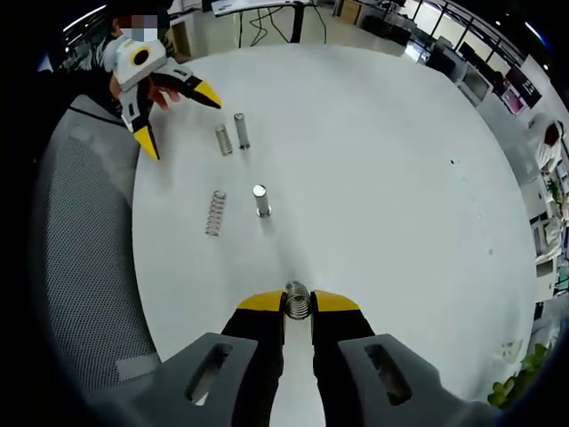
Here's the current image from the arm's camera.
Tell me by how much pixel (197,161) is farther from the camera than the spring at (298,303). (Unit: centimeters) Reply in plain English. Taking the spring at (298,303) as the reference, pixel (197,161) is farther away by 12.7 cm.
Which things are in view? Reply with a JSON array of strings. ["white table", "springs", "metal pins", "grippers with yellow tips", "grey mesh chair back", "green plant"]
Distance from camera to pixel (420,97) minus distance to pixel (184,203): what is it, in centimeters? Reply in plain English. The range offset of pixel (420,97) beyond pixel (184,203) is 15.4 cm.
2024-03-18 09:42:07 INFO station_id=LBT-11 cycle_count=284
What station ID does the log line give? The station ID is LBT-11.
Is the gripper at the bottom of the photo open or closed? It is closed on a small metal coil.
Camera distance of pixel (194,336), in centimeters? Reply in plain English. Pixel (194,336) sits 16.0 cm from the camera.
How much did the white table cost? I can't tell the table's price from a photo.
